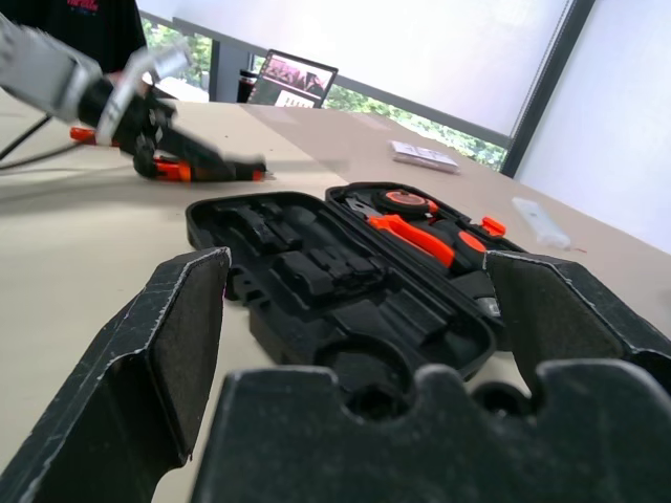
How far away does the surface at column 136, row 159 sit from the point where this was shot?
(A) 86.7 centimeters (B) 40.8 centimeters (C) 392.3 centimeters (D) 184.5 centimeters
B
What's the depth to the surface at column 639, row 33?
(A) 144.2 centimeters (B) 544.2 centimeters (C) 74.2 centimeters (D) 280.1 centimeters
C
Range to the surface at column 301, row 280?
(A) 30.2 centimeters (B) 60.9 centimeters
A
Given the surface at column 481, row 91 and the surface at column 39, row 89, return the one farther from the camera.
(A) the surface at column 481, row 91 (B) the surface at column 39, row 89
A
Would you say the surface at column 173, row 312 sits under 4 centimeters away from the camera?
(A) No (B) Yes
A
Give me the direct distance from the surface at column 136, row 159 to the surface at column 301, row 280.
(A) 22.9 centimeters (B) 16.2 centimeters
A
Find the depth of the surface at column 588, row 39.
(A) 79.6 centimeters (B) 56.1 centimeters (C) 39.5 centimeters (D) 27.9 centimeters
A
